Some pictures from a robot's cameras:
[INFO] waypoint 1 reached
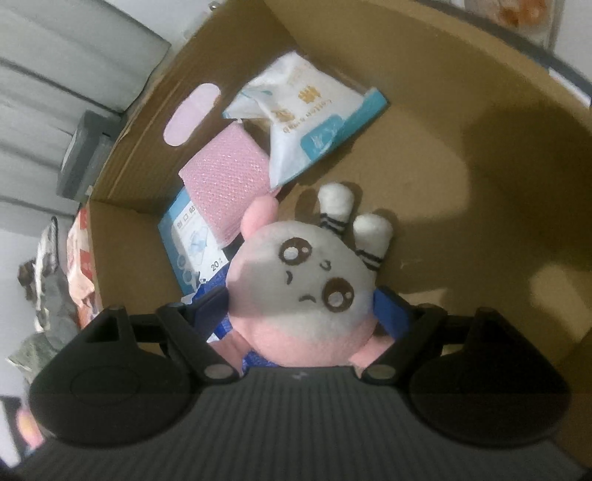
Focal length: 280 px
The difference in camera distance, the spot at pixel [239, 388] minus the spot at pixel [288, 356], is -55 mm.
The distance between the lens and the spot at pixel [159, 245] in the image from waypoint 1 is 235 mm.
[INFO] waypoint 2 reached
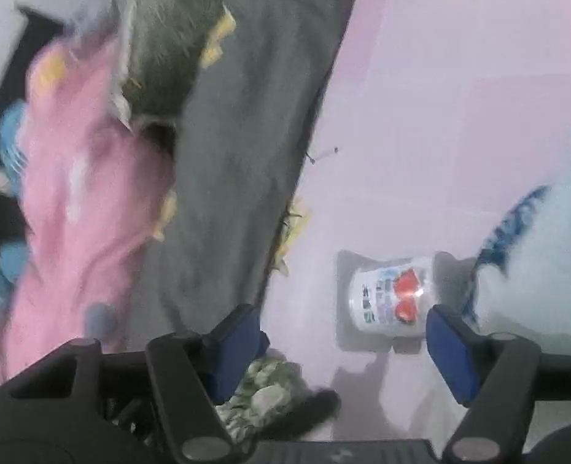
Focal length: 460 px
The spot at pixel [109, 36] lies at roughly 809 mm from the camera.
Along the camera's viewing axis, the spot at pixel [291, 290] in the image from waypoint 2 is 373 mm out.
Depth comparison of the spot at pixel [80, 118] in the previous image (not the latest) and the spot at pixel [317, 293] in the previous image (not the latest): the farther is the spot at pixel [80, 118] in the previous image (not the latest).
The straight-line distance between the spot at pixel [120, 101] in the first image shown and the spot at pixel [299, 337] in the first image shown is 2295 mm.
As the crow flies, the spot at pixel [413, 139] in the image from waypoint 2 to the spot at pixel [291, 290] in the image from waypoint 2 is 155 mm.
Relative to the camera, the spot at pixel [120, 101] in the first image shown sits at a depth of 1603 mm.
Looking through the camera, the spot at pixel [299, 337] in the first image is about 106 mm away.
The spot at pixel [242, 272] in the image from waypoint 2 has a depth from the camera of 382 mm.
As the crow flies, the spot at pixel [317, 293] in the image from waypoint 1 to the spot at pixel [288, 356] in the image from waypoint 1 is 30 mm.
